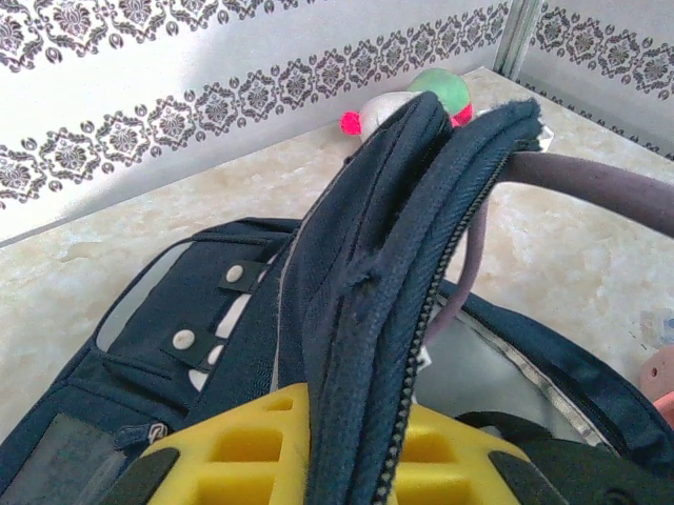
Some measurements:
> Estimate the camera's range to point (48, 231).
483 mm
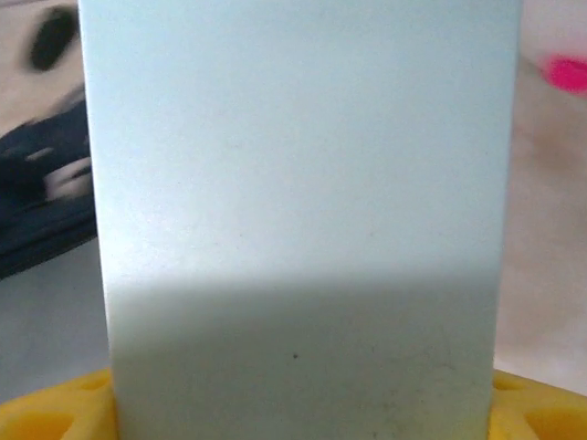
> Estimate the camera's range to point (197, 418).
69 mm
